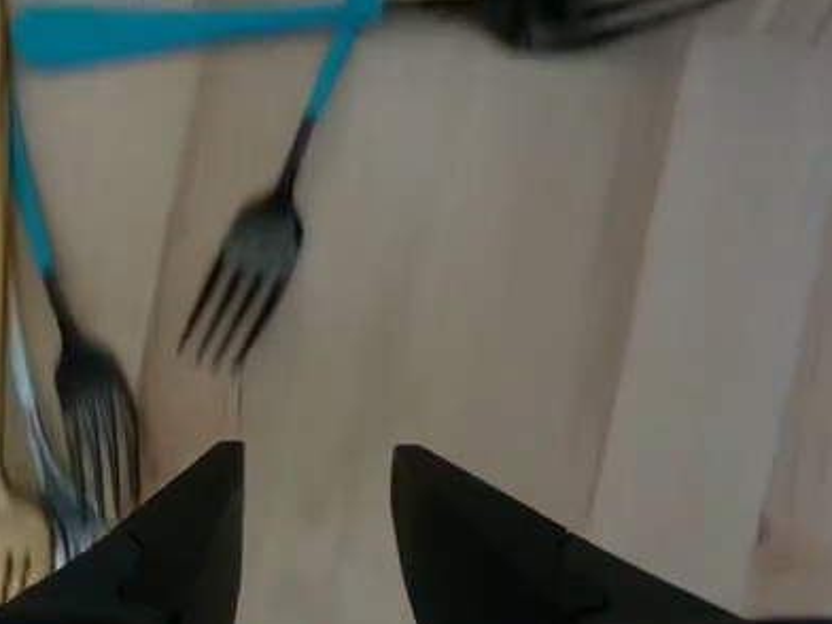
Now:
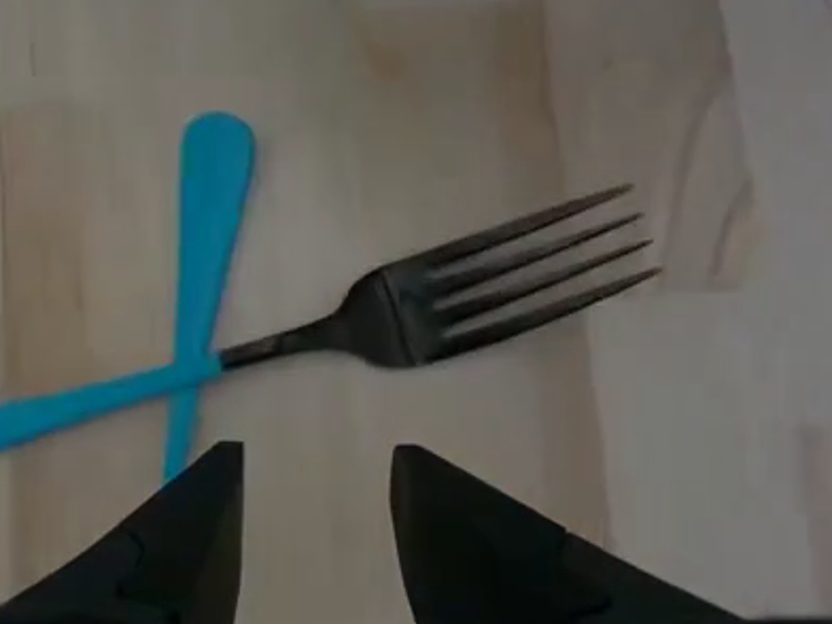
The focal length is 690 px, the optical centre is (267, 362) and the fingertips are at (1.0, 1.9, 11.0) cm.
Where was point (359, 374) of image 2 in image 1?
[485, 55]
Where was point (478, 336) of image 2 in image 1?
[592, 41]
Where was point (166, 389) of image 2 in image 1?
[332, 22]
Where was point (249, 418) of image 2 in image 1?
[386, 85]
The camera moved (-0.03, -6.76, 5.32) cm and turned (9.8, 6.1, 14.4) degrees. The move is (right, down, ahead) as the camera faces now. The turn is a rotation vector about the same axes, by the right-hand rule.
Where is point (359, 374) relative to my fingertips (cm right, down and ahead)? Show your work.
In image 1: (485, 55)
Lens distortion: small
Without the rotation = (485, 55) rotated by (-9.8, -6.1, -14.4) degrees = (335, 160)
Disparity in y = 160 - 374 = -214 px
Pixels from centre = 160 - 362 = -202 px
Depth = (focal length * move down - pixels from centre * move ahead) / disparity = (690 * (-6.76) - (-202) * 5.32) / (-214) = (-4664.4 - (-1074.64)) / (-214) = -3589.76 / (-214) = 16.8 cm
Right of the camera = (x - centre x) * depth / focal length = (359 - 267) * 16.8 / 690 = 2.2 cm
Down from the camera = (y - centre y) * depth / focal length = (374 - 362) * 16.8 / 690 = 0.3 cm
From the fingertips = (right, down, depth) - fingertips = (2.2, 0.3, 16.8) - (1.0, 1.9, 11.0) = (1.2, -1.6, 5.8) cm
Between the fingers? no
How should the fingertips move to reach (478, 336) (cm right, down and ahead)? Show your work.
In image 1: (592, 41)
Lens distortion: small
Without the rotation = (592, 41) rotated by (-9.8, -6.1, -14.4) degrees = (423, 129)
Disparity in y = 129 - 336 = -207 px
Pixels from centre = 129 - 362 = -233 px
Depth = (focal length * move down - pixels from centre * move ahead) / disparity = (690 * (-6.76) - (-233) * 5.32) / (-207) = (-4664.4 - (-1239.56)) / (-207) = -3424.84 / (-207) = 16.5 cm
Right of the camera = (x - centre x) * depth / focal length = (478 - 267) * 16.5 / 690 = 5.0 cm
Down from the camera = (y - centre y) * depth / focal length = (336 - 362) * 16.5 / 690 = -0.6 cm
From the fingertips = (right, down, depth) - fingertips = (5.0, -0.6, 16.5) - (1.0, 1.9, 11.0) = (4.0, -2.5, 5.5) cm
Between the fingers? no
